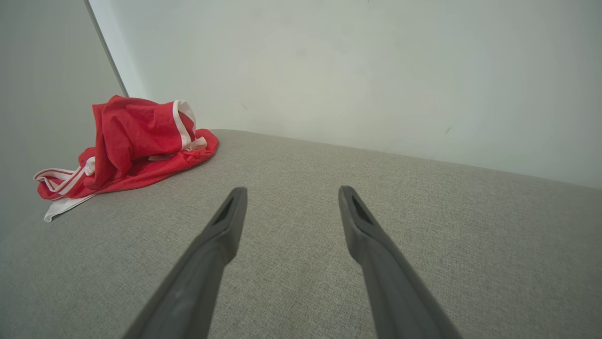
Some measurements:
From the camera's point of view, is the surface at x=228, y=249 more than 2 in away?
yes
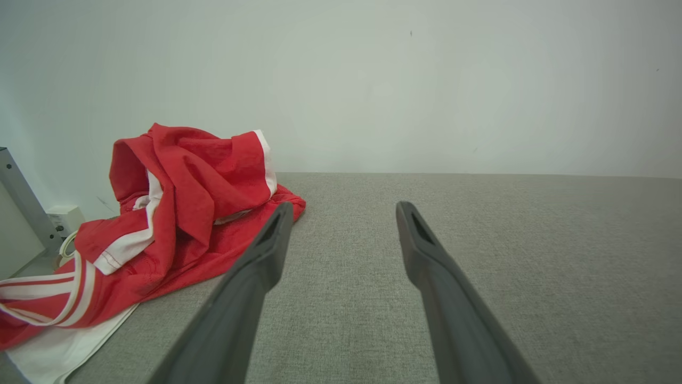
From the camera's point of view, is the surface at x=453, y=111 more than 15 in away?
yes
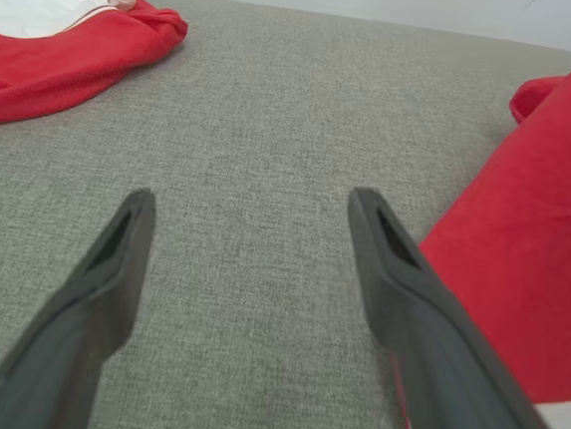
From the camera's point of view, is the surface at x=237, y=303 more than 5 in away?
yes
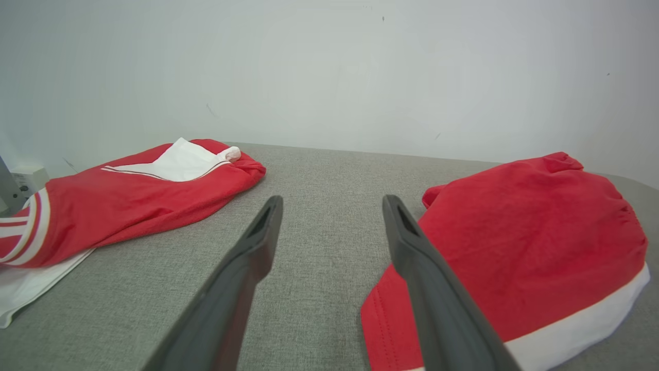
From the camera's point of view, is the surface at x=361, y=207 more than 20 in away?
no
